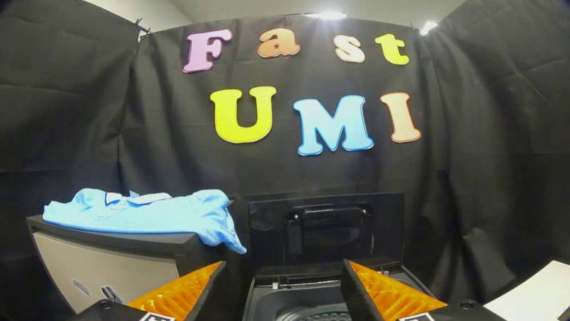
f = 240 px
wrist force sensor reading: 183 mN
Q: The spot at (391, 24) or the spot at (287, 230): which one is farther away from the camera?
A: spot at (391, 24)
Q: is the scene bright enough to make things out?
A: yes, it's well lit
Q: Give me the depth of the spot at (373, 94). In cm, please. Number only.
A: 107.9
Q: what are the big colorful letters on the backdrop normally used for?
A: spelling out words or decorating
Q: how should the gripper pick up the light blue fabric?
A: pinch a loose fold gently and lift it slowly so it doesn't snag.
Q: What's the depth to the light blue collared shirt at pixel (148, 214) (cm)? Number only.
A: 32.8
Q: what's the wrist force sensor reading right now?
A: 183 mN
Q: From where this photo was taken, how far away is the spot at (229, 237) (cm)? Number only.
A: 31.6
